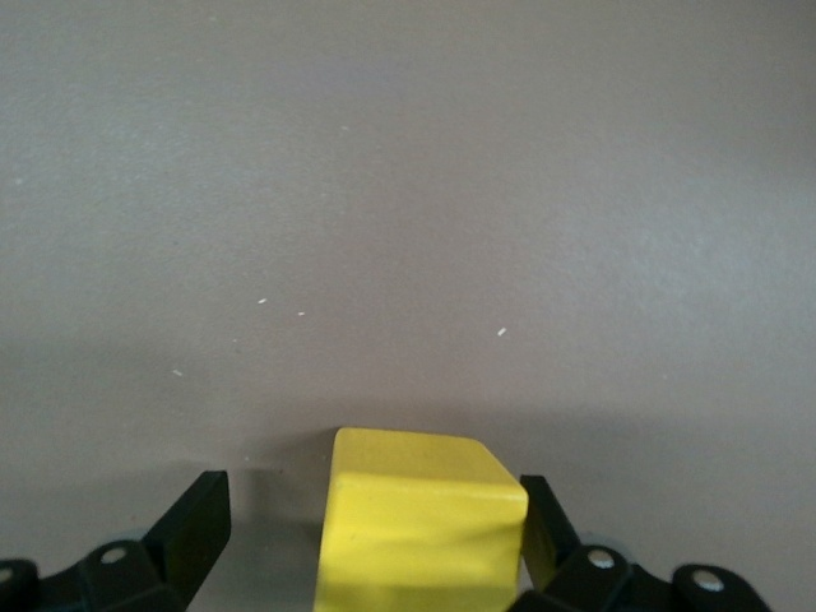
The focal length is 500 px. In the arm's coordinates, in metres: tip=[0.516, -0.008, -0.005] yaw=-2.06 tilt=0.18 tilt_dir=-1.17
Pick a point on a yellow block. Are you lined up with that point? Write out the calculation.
Yellow block: at (426, 513)
Going straight down, the gripper lands at: (378, 487)
Gap right in the picture ≈ 0.008 m
Gap up in the picture ≈ 0.010 m (measured in the arm's xy plane; from this camera angle, the point appears below the landing spot)
Picture right, in the arm's axes = (cos(yaw), sin(yaw)) = (cos(-2.06), sin(-2.06)) = (-0.470, -0.883)
Picture up, in the arm's axes = (-sin(yaw), cos(yaw)) = (0.883, -0.470)
Move = gap right × picture right + gap up × picture up = 0.008 × (-0.470, -0.883) + 0.010 × (0.883, -0.470) = (0.005, -0.012) m
Goal = tip + move = (0.516, -0.008) + (0.005, -0.012) = (0.521, -0.020) m
Length of the move = √(0.005² + (-0.012)²) = 0.013 m
Lined up (within 0.02 m)? 0.013 < 0.02, so yes
